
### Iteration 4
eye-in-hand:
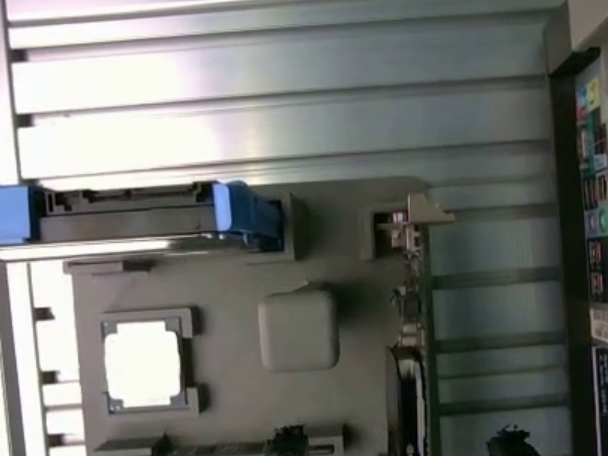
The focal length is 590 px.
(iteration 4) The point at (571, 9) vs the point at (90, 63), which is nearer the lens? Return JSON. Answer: {"answer": "point at (571, 9)"}

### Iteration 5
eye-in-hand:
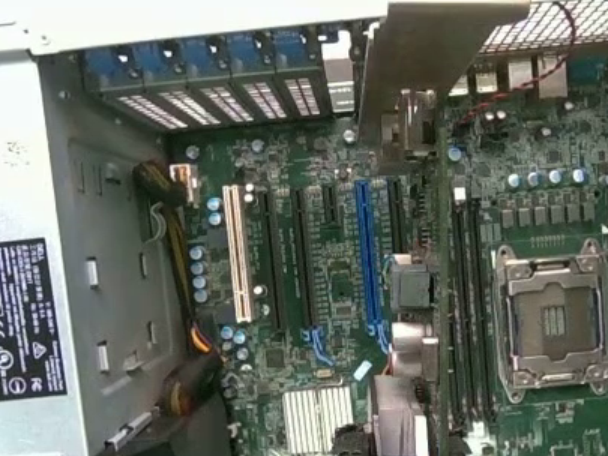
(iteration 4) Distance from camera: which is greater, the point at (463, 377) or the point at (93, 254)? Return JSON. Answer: {"answer": "point at (463, 377)"}
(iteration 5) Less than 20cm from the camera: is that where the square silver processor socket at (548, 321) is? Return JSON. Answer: {"answer": false}
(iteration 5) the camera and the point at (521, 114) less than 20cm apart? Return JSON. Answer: {"answer": false}
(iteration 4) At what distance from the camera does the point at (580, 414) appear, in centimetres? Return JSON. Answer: {"answer_cm": 32.9}
